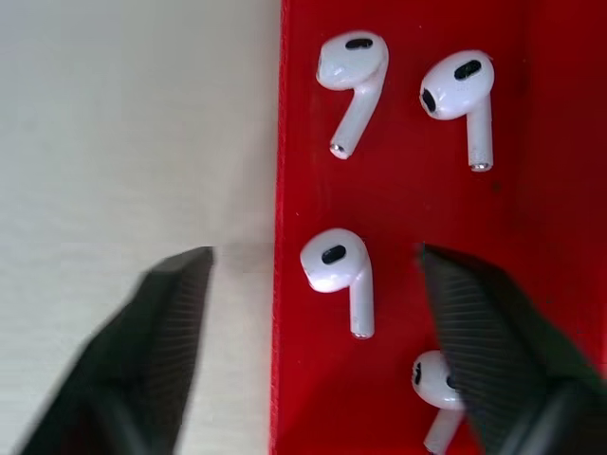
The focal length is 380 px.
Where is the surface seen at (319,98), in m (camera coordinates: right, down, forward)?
(0.007, -0.038, 0.110)

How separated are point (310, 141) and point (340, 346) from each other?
59mm

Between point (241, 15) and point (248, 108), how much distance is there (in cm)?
2.8

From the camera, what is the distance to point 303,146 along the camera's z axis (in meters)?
0.109

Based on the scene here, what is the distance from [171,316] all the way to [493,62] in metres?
0.112

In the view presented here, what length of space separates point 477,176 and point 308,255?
0.174 ft

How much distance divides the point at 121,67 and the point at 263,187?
0.055 meters

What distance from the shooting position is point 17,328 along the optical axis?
0.112 m

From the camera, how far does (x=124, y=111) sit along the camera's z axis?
0.362 feet

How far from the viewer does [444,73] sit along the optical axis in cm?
9.9

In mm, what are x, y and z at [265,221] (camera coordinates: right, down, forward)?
(-10, -1, 114)

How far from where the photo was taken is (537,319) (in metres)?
0.062

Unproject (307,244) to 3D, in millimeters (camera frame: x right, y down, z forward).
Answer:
(3, 5, 100)

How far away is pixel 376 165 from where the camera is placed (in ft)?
0.344

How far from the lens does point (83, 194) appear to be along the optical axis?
111mm

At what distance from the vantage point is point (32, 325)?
0.112 meters

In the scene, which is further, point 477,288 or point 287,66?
point 287,66

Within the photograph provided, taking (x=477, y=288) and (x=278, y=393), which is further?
(x=278, y=393)

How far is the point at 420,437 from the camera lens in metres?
0.102

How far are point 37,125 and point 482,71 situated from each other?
126 mm

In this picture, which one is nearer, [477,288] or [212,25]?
[477,288]
